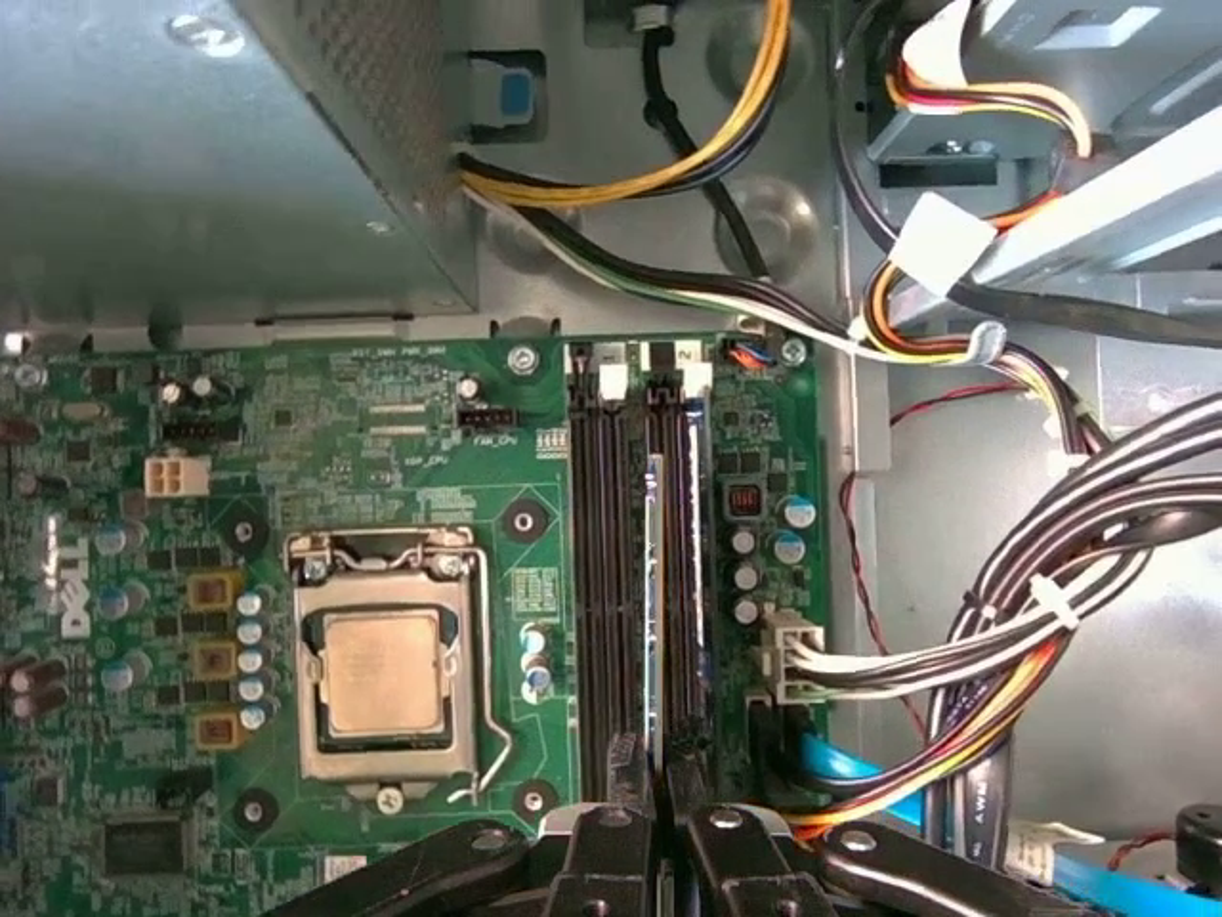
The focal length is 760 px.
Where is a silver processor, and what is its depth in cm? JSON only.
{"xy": [382, 673], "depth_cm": 20.0}
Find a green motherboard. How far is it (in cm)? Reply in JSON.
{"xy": [287, 461], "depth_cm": 20.6}
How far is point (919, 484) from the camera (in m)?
0.224
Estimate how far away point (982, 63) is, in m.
0.159
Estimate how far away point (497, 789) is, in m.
0.206
